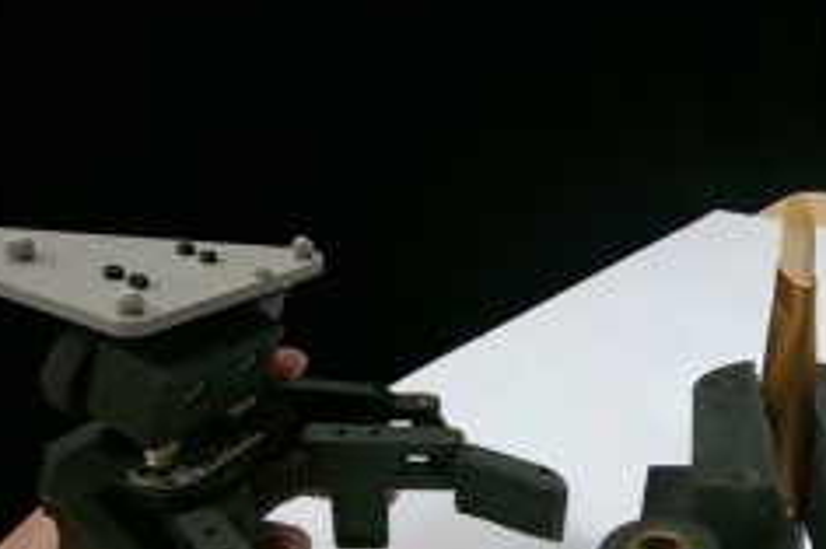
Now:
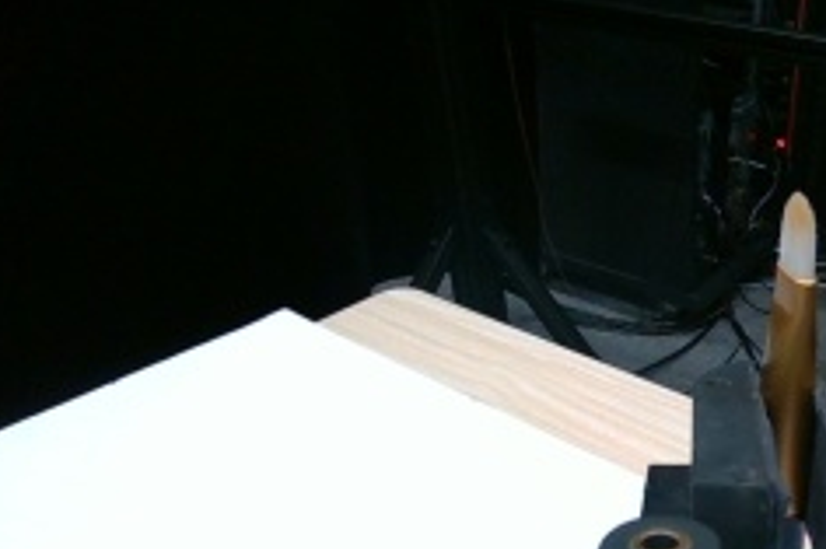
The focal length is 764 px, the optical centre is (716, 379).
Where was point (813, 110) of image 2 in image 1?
out of view
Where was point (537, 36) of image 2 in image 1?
out of view
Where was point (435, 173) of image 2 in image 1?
[774, 159]
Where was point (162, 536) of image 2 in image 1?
[680, 340]
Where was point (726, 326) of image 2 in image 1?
out of view
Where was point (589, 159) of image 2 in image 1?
out of view
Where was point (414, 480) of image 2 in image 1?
out of view
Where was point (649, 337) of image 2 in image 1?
out of view
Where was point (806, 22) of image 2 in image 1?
out of view
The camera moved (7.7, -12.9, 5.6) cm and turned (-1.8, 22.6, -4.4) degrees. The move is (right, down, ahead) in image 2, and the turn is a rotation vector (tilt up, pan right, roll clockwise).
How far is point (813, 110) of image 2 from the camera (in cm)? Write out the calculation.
Same point in image 1: out of view, so can't triangulate
Depth by eye: about 191.5 cm
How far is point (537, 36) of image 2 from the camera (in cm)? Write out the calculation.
Same point in image 1: out of view, so can't triangulate
Depth by eye: about 145.4 cm
